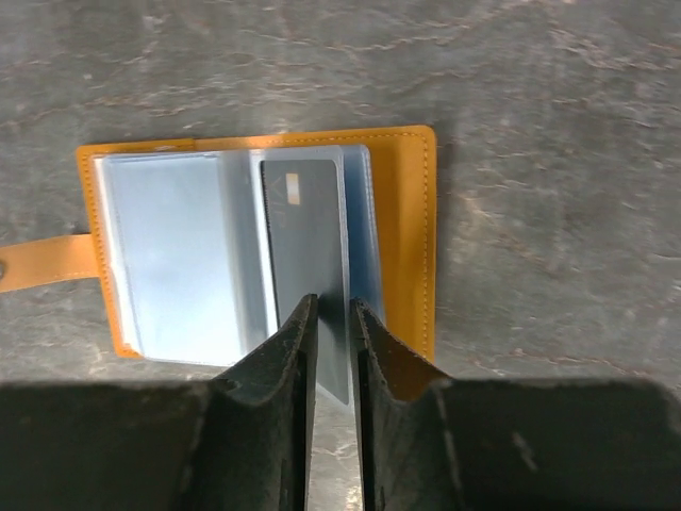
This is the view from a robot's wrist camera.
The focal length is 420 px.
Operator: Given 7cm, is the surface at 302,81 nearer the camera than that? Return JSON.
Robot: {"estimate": false}
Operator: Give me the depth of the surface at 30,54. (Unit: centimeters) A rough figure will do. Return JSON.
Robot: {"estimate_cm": 18}
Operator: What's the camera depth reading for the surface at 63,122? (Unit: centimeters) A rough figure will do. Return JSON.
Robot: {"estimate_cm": 19}
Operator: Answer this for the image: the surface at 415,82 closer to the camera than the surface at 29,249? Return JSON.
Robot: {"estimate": true}
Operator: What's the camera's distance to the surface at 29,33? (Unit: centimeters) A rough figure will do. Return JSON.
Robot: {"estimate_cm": 18}
